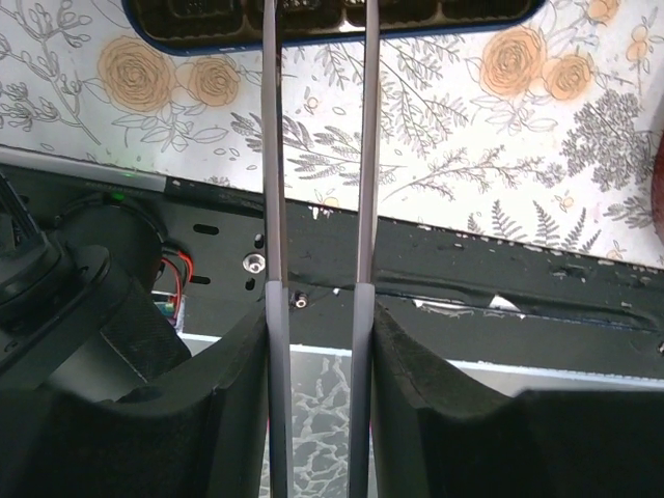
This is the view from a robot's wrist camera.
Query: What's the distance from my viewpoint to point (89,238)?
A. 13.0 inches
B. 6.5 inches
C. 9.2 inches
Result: C
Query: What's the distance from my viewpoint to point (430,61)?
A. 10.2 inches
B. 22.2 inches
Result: A
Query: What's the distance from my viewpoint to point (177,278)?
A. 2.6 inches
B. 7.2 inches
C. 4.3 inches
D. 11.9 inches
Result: D
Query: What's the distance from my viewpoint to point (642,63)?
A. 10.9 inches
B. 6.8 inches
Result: A
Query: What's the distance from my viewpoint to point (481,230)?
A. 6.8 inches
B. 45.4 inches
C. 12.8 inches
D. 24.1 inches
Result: C
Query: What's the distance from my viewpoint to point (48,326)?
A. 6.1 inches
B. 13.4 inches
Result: A
